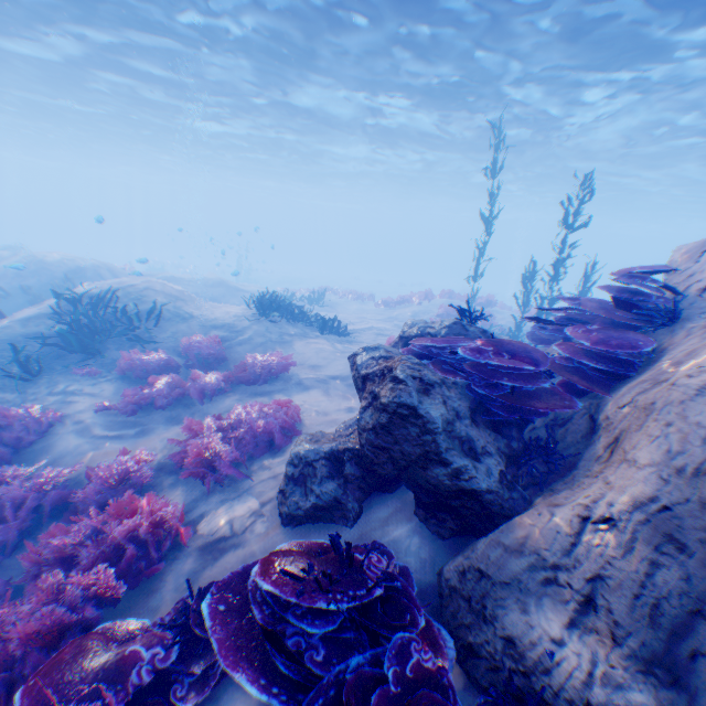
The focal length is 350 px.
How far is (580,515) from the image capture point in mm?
2834

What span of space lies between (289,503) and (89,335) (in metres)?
8.05

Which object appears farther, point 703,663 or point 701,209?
point 701,209

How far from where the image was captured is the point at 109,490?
18.1ft

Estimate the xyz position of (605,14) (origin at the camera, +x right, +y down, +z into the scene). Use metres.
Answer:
(7.83, -10.50, 10.96)

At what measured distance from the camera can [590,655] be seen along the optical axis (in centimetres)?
238

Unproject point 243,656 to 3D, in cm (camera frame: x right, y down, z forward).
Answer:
(-86, 238, 277)

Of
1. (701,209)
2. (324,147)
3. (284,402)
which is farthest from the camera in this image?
(701,209)

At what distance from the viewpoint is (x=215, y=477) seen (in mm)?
5457

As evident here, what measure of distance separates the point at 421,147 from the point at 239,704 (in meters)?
31.4

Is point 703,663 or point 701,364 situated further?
point 701,364

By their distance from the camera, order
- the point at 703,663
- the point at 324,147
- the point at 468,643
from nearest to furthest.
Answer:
the point at 703,663
the point at 468,643
the point at 324,147

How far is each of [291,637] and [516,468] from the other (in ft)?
10.1

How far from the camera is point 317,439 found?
16.4ft

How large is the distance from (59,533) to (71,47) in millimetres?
22753

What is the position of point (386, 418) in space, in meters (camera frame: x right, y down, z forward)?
(0.37, 0.72, 3.89)

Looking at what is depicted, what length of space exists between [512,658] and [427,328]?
476cm

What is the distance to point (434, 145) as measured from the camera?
86.4 feet

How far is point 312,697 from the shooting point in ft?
7.63

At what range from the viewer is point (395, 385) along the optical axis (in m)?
3.92

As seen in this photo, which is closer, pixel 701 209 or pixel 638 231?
pixel 701 209

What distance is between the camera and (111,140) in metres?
36.0

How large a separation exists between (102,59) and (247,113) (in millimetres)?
8135
